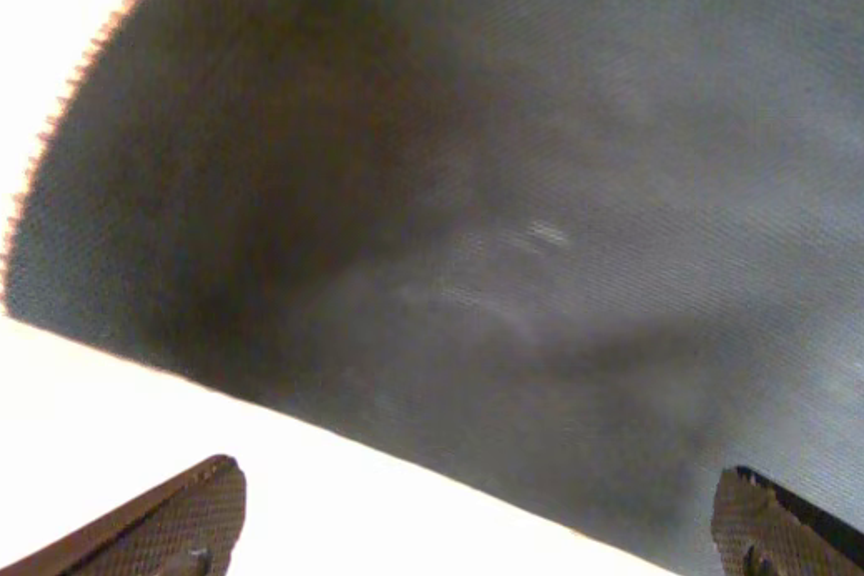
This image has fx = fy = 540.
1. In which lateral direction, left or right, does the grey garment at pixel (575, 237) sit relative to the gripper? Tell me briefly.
Right.
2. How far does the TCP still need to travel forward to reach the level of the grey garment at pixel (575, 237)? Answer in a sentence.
That'd be 2.2 cm.
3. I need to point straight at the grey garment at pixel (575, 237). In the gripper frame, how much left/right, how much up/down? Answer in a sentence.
You'd move 1.7 cm to the right and 3.9 cm up.
